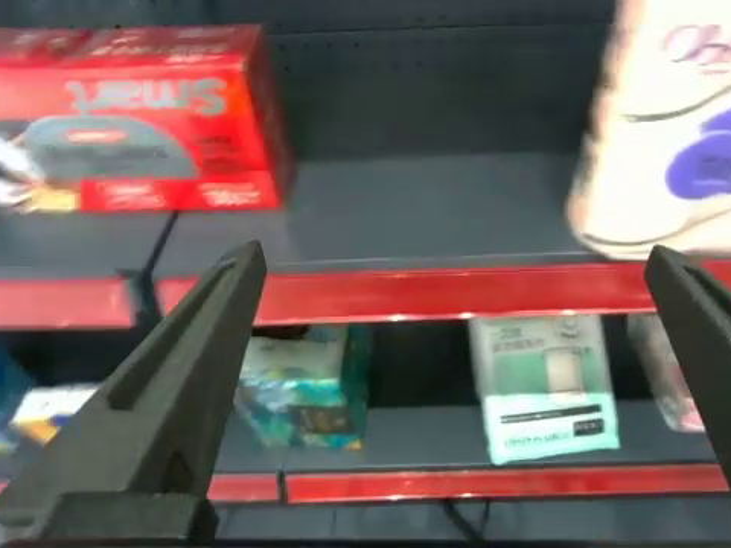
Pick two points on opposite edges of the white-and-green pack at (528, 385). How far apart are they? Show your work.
Physical size ≈ 17.1 cm
Edge pixels: (480, 392), (607, 375)
Size in the image = sqrt((607 - 480)^2 + (392 - 375)^2) = 128 px
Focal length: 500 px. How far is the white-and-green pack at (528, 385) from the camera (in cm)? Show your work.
Depth = focal length * physical size / size in the image = 500 * 17.1 / 128 = 66.8 cm
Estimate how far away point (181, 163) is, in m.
0.374
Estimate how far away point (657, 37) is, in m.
0.258
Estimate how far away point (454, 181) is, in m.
0.428
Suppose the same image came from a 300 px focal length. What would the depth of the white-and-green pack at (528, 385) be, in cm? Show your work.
Depth = focal length * physical size / size in the image = 300 * 17.1 / 128 = 40.1 cm
